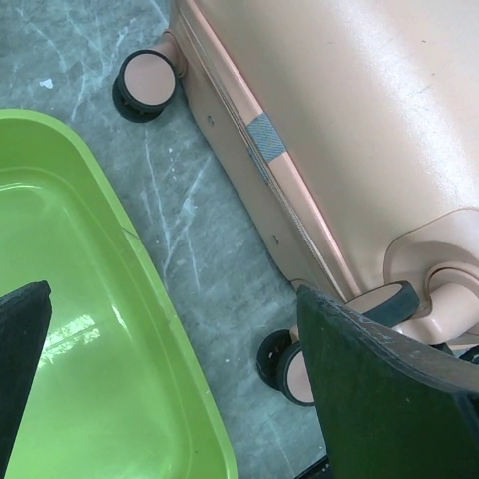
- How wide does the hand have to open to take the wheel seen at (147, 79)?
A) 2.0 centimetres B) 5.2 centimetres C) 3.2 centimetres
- B)
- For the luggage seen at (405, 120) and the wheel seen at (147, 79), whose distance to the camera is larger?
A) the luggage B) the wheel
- B)
